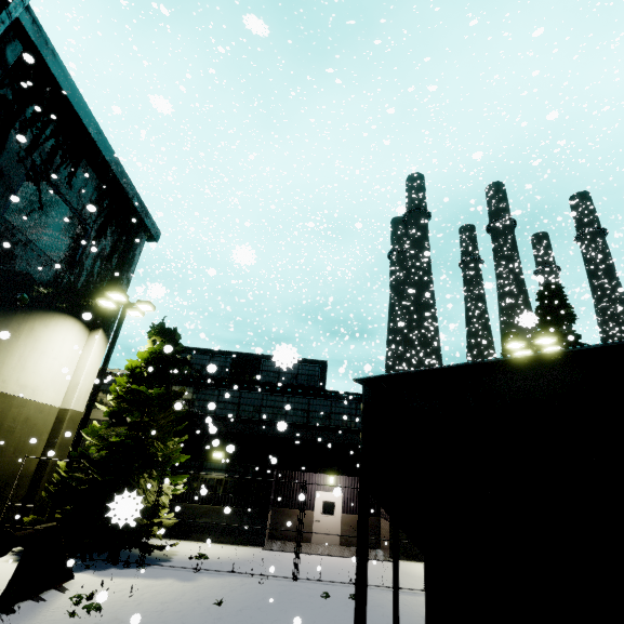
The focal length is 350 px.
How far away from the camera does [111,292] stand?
15.5 m

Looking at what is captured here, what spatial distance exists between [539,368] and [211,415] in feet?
60.6

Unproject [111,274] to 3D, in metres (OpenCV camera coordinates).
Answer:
(-10.43, -1.96, 18.39)

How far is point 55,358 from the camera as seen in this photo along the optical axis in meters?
15.0

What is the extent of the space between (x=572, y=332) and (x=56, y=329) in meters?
34.8

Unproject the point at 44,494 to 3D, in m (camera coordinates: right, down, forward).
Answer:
(-9.44, 6.48, 12.48)

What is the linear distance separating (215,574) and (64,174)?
1633 centimetres

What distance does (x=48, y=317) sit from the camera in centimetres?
1436

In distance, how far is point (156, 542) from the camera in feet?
51.7

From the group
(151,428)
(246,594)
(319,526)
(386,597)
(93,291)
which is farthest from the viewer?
(319,526)

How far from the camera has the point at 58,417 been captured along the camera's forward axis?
605 inches

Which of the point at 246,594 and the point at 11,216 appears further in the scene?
the point at 11,216

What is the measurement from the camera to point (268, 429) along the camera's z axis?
18737mm

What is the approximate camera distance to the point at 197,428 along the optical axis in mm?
18655

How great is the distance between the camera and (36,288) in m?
13.6

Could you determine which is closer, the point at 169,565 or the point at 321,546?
the point at 169,565

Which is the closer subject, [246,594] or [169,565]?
[246,594]

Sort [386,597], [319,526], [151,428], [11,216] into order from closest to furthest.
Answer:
1. [386,597]
2. [11,216]
3. [151,428]
4. [319,526]

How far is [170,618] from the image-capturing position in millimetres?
8327

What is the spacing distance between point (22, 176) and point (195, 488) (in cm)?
1522

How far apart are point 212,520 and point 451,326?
670 inches

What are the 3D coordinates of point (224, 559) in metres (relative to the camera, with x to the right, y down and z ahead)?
(-3.49, 9.92, 13.88)

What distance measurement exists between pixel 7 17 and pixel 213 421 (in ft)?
55.3
